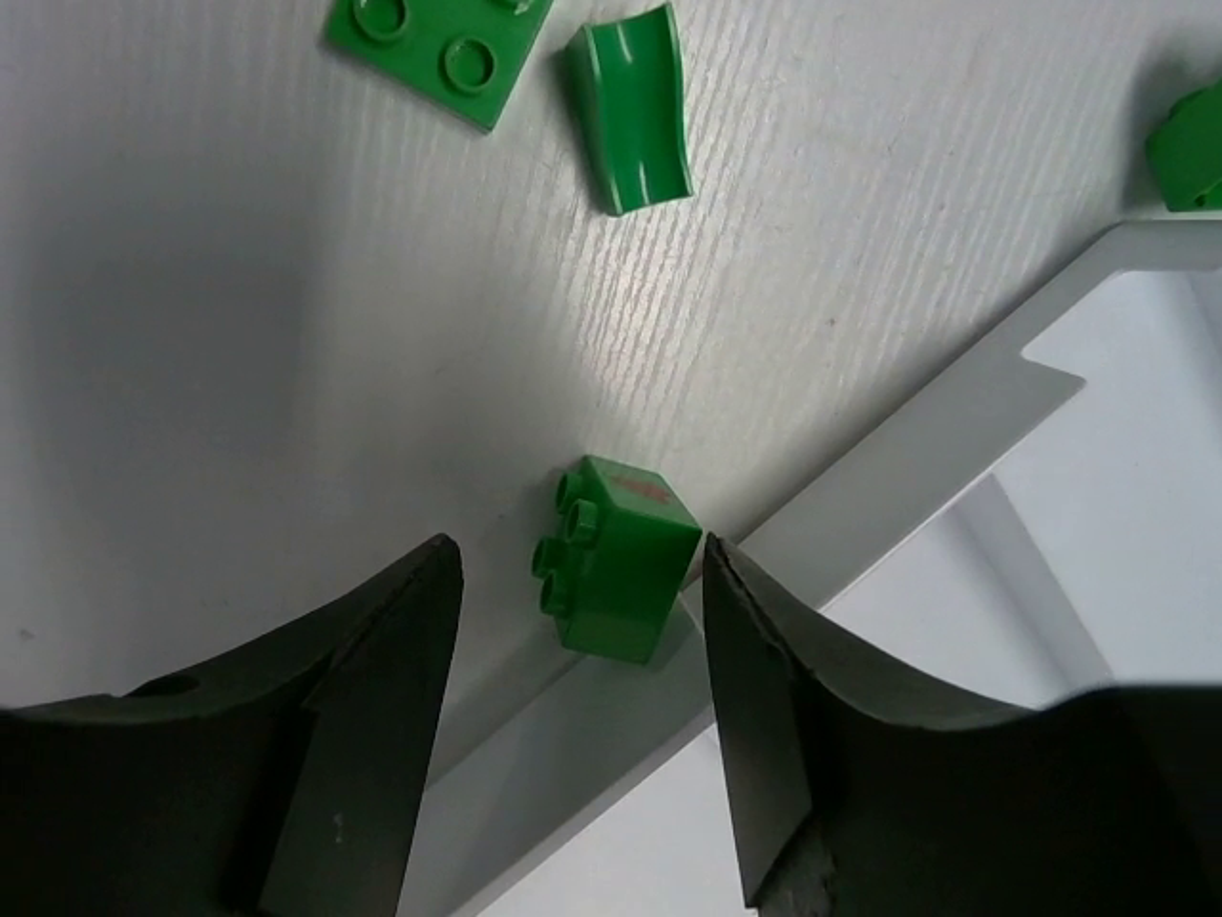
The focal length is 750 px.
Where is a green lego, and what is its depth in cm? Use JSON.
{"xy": [613, 568], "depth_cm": 14.5}
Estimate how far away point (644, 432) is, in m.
0.169
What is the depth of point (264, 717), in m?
0.065
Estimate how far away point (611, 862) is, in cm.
20.6
